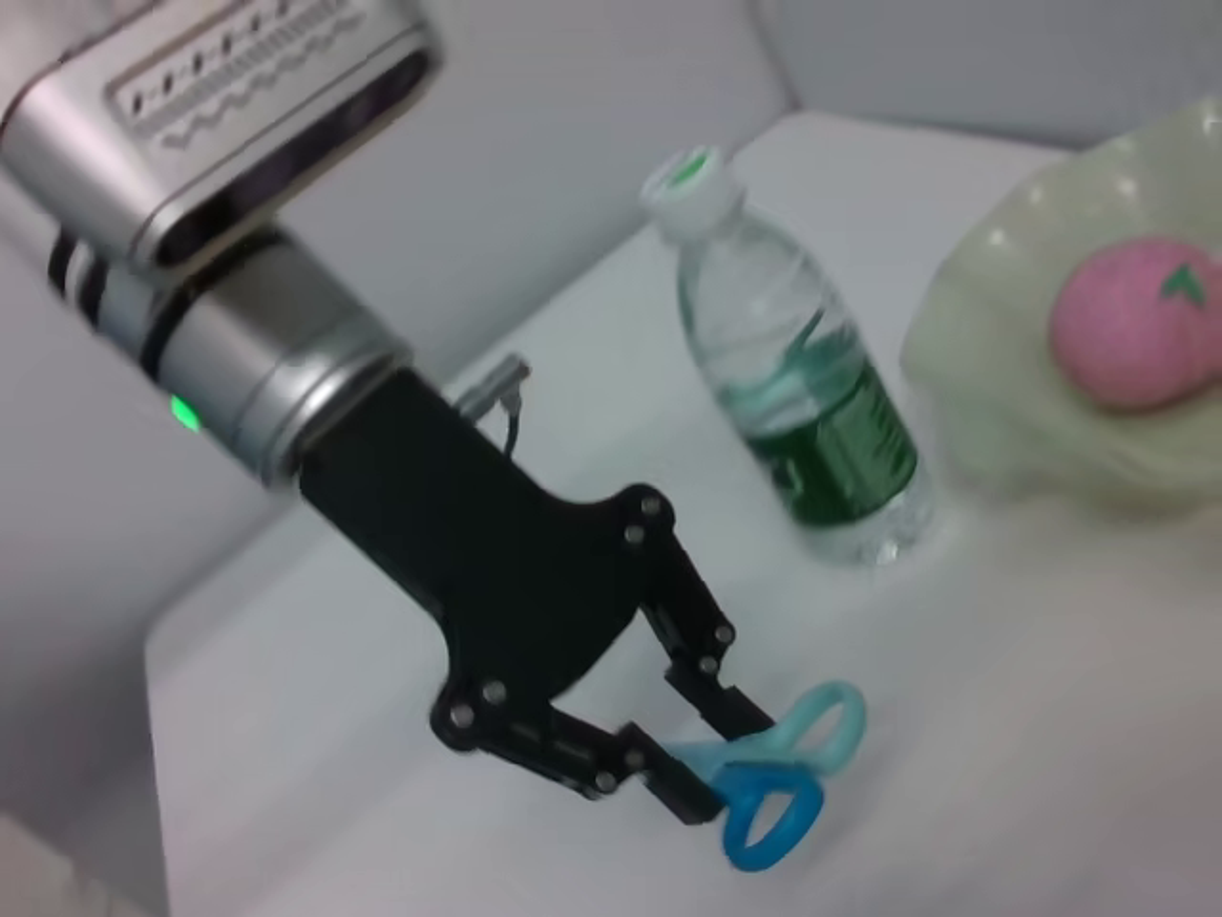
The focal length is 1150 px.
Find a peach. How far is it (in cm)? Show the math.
Location: (1144, 321)
Endpoints: (1136, 241), (1136, 409)
Span in the image = 409 - 241 = 168 px
Actual span ~ 6.3 cm
Depth = focal length * actual span / span in the image = 1150 * 6.3 / 168 = 43.1 cm
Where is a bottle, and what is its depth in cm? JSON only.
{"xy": [797, 379], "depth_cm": 42.0}
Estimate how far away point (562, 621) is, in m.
0.304
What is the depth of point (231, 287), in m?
0.290
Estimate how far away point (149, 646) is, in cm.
77.5
